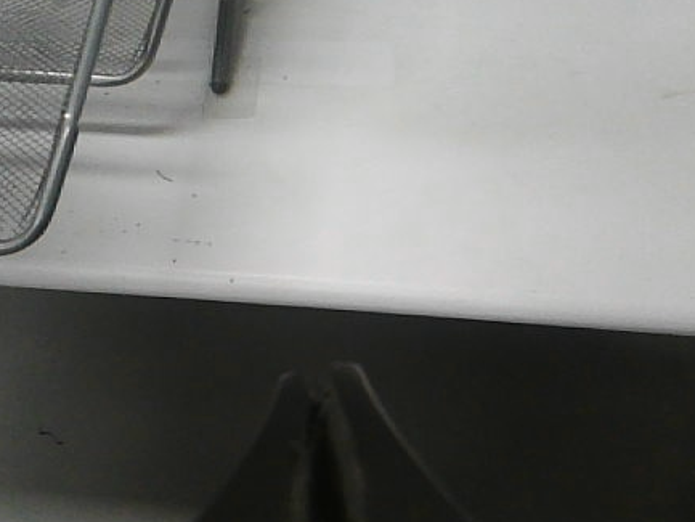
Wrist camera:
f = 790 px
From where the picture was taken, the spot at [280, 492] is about 8.0 centimeters away.
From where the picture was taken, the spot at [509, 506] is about 104.1 centimeters away.
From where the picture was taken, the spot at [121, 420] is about 111.7 centimeters away.
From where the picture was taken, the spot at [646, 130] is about 41.9 centimeters away.
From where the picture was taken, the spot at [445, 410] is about 108.5 centimeters away.
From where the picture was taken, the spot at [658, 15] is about 44.5 centimeters away.
